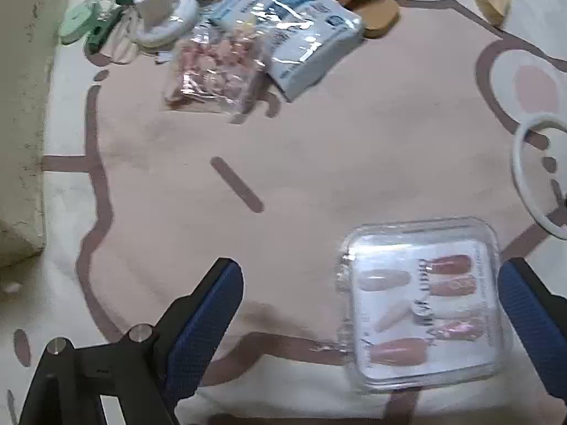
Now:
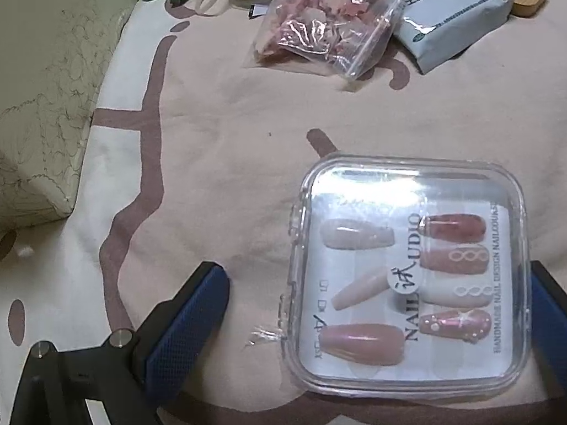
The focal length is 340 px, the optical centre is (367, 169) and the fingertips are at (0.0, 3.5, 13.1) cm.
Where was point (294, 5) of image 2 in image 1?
[190, 54]
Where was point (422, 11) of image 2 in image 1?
[288, 51]
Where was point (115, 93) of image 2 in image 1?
[58, 141]
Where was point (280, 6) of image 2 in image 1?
[180, 57]
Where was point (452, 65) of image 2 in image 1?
[312, 91]
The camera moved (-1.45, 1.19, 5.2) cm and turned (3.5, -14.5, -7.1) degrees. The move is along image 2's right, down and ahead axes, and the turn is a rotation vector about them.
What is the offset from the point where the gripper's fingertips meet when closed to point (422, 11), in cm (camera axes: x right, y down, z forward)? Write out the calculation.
In image 1: (288, 51)
Lens distortion: noticeable, but triangulation still works here
With the camera's turn undone = (288, 51) rotated by (-3.5, 14.5, 7.1) degrees = (389, 73)
Disparity in y = 73 - 11 = 62 px
Pixels from centre = 73 - 169 = -96 px
Depth = (focal length * move down - pixels from centre * move ahead) / disparity = (340 * 1.19 - (-96) * 5.2) / 62 = (404.6 - (-499.2)) / 62 = 903.8 / 62 = 14.6 cm
Right of the camera ≈ 2.6 cm
Down from the camera ≈ -7.4 cm
From the fingertips = (right, down, depth) - fingertips = (2.6, -7.4, 14.6) - (0.0, 3.5, 13.1) = (2.6, -10.9, 1.5) cm
Is that point where the fingertips would close? no
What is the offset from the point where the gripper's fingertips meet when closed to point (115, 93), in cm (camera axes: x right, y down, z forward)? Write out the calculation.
In image 1: (58, 141)
Lens distortion: too large to triangulate
Depth by eye ≈ 14.7 cm
Right of the camera ≈ -14.0 cm
Down from the camera ≈ -4.3 cm
From the fingertips = (right, down, depth) - fingertips = (-14.0, -4.3, 14.7) - (0.0, 3.5, 13.1) = (-14.0, -7.8, 1.6) cm
Is that point where the fingertips would close? no
